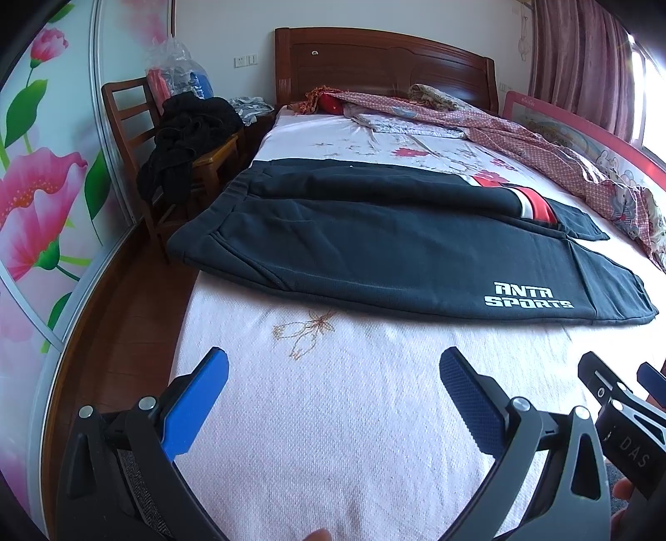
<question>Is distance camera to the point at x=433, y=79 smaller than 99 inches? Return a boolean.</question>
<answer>True</answer>
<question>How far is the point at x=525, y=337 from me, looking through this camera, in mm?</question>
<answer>Roughly 194 millimeters</answer>
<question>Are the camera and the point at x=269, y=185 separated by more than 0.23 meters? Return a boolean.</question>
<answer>True</answer>
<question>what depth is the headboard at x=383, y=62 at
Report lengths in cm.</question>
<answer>Roughly 129.4 centimeters</answer>
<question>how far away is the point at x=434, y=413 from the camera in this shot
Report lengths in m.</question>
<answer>Roughly 0.153 meters</answer>
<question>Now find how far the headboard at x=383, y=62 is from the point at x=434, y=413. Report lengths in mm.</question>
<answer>Roughly 2000 millimeters</answer>
